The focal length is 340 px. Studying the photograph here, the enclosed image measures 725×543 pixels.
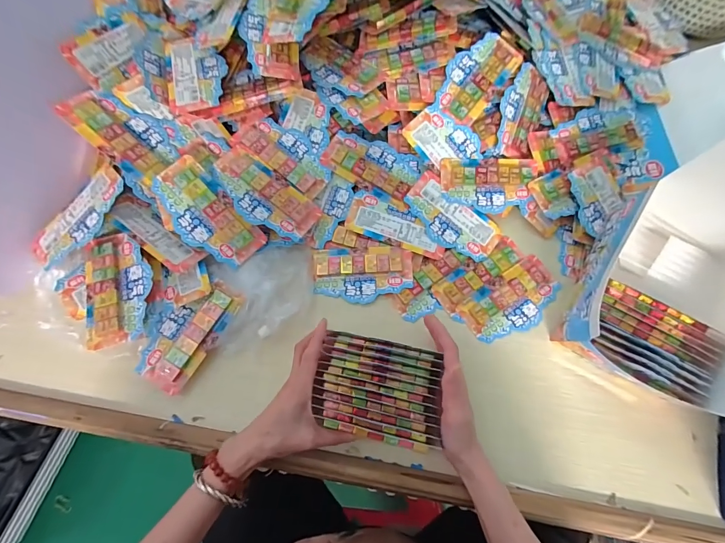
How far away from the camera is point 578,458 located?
0.41 meters

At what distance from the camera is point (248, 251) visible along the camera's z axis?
0.46 metres

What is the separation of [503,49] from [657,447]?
1.834 feet

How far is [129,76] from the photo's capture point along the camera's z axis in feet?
1.50

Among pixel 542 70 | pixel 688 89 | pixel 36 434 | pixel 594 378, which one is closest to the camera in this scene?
pixel 594 378

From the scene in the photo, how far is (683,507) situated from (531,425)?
0.573ft

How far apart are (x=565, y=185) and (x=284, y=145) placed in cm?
40.7

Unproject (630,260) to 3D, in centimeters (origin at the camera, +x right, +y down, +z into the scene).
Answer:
(35.3, -1.5, 45.3)

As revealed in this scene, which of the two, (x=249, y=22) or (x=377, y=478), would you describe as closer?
(x=377, y=478)

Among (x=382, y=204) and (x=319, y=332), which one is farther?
(x=382, y=204)

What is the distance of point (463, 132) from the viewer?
1.644 feet

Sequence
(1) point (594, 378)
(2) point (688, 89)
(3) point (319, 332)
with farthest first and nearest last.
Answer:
(2) point (688, 89) → (1) point (594, 378) → (3) point (319, 332)

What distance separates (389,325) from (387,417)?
0.395ft

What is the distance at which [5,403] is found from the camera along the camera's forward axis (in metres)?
0.41

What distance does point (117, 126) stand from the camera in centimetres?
42.6

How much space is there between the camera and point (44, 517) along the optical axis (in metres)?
0.90

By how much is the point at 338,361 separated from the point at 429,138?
1.112ft

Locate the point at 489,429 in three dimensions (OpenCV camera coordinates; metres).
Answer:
(0.160, 0.199, 0.432)

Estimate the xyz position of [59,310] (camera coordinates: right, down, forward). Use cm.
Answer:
(-38.5, 5.0, 43.7)

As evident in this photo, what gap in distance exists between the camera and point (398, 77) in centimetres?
51.0

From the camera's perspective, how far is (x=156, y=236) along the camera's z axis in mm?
451

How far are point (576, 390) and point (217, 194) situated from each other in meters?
0.53

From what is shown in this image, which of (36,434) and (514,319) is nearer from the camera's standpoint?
(514,319)
